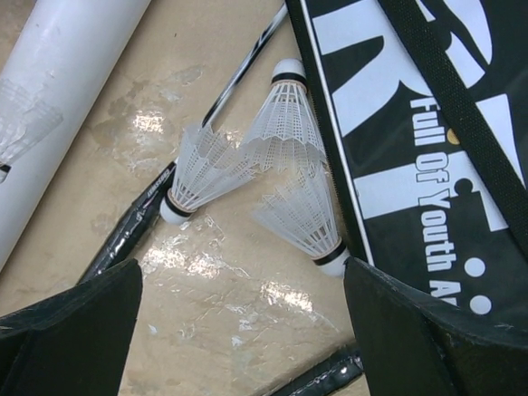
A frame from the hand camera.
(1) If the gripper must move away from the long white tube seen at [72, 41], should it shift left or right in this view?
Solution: Right.
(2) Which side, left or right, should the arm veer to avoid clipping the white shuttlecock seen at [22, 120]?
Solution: Right.
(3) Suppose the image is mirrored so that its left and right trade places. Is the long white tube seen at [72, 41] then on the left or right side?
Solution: Right.
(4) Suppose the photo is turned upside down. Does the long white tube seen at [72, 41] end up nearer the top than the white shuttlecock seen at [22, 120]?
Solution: No.
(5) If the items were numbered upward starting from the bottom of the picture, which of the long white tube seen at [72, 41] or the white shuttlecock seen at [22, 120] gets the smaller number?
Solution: The white shuttlecock.
